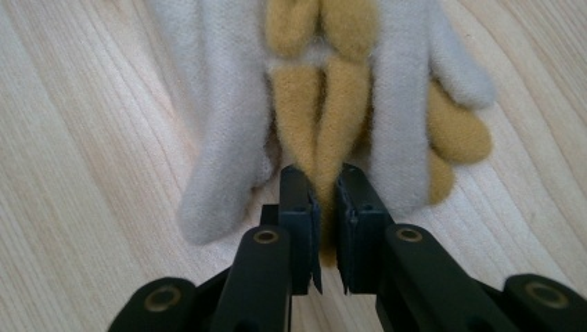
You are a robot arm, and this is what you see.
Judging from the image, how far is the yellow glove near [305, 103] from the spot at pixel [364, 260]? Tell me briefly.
Straight line: 1.7 in.
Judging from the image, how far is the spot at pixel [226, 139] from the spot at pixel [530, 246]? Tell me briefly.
Straight line: 4.8 in.
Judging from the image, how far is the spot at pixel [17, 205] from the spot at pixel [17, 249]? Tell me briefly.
Straight line: 0.6 in.
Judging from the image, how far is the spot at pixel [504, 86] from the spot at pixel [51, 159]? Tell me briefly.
Straight line: 7.1 in.
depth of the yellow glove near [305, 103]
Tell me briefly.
The camera is 3.3 in from the yellow glove near [305, 103].
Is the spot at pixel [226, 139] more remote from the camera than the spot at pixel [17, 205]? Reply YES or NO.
NO
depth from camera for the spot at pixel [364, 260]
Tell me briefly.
The spot at pixel [364, 260] sits about 2.8 in away.
